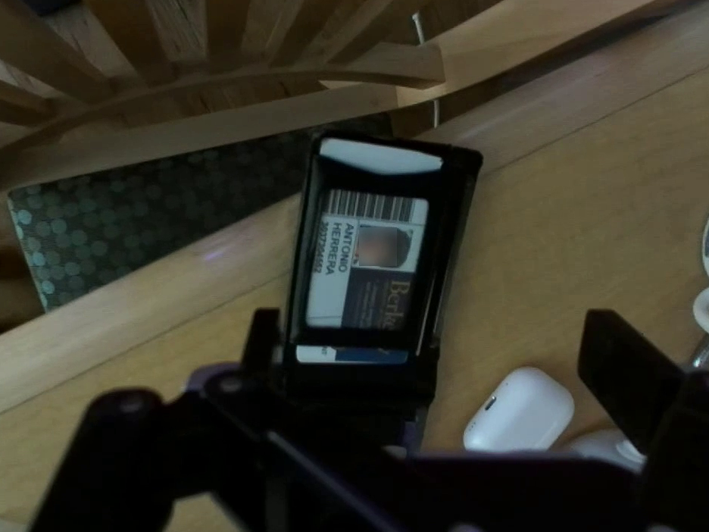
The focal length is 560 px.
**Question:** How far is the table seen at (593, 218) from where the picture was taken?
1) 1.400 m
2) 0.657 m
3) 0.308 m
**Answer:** 3

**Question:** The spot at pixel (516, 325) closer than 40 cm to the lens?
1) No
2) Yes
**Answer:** 2

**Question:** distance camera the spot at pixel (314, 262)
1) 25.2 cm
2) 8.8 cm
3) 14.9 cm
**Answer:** 1

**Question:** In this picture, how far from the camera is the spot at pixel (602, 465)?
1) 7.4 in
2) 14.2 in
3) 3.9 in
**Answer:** 3

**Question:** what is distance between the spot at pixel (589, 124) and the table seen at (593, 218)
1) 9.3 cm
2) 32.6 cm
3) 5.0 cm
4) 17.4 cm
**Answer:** 3

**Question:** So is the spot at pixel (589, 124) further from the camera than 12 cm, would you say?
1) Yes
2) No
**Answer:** 1

